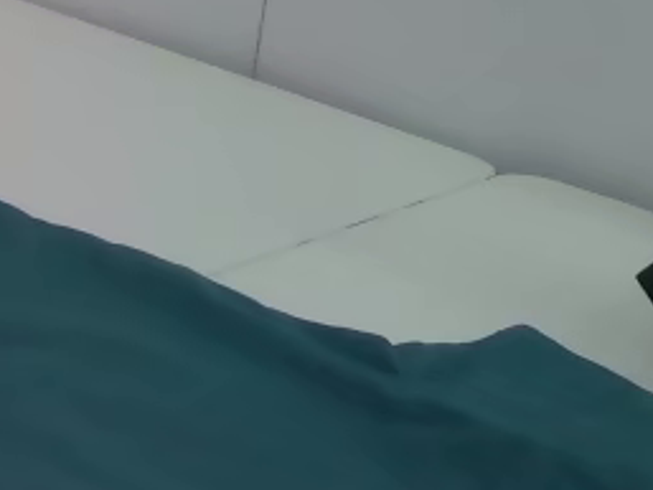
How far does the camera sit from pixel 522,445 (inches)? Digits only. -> 21.2
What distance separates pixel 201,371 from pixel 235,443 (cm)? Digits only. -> 5.3
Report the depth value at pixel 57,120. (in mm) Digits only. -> 841
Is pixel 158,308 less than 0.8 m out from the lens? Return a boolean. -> true
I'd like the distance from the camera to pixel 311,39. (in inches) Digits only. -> 38.9
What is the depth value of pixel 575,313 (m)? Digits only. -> 0.699
